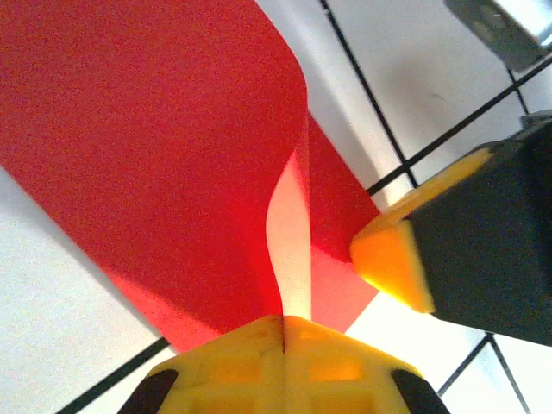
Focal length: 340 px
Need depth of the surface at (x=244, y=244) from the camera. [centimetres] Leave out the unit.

12.7

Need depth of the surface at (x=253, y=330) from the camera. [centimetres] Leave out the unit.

8.2

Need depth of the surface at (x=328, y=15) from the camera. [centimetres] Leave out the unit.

14.9

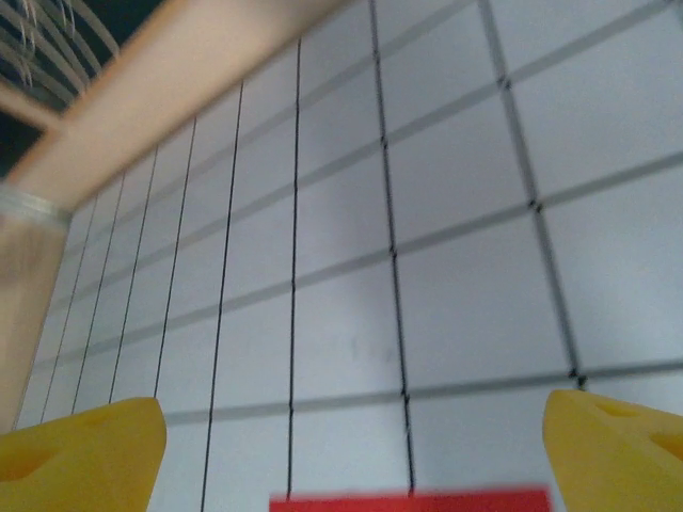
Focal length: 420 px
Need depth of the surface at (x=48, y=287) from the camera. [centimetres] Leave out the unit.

81.7

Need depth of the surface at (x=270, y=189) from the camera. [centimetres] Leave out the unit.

42.6

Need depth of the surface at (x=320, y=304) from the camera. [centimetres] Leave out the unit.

33.5

